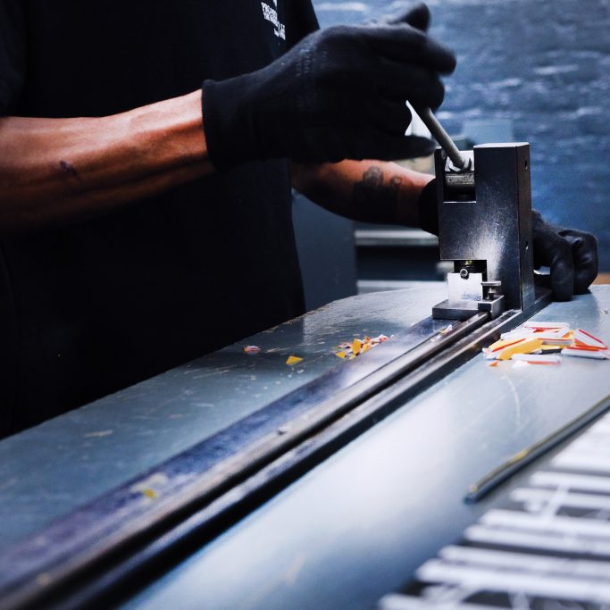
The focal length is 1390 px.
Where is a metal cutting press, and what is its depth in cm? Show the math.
Pixel: (483, 226)
Endpoints: (475, 147), (492, 315)
Size in the image = sqrt((492 - 475)**2 + (315 - 147)**2) = 169 px
Actual size ~ 14.4 cm
Depth = focal length * actual size / size in the image = 1390 * 14.4 / 169 = 118.4 cm
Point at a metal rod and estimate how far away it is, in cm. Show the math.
Pixel: (443, 138)
Endpoints: (419, 107), (465, 168)
Size in the image = sqrt((465 - 419)**2 + (168 - 107)**2) = 76 px
Actual size ~ 6.4 cm
Depth = focal length * actual size / size in the image = 1390 * 6.4 / 76 = 117.1 cm
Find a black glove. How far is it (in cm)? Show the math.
Pixel: (546, 249)
Endpoints: (420, 199), (596, 271)
Size in the image = sqrt((596 - 420)**2 + (271 - 199)**2) = 190 px
Actual size ~ 17.6 cm
Depth = focal length * actual size / size in the image = 1390 * 17.6 / 190 = 128.8 cm
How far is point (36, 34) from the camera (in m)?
1.167
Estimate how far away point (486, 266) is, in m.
1.209
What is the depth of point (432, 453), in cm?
91.8
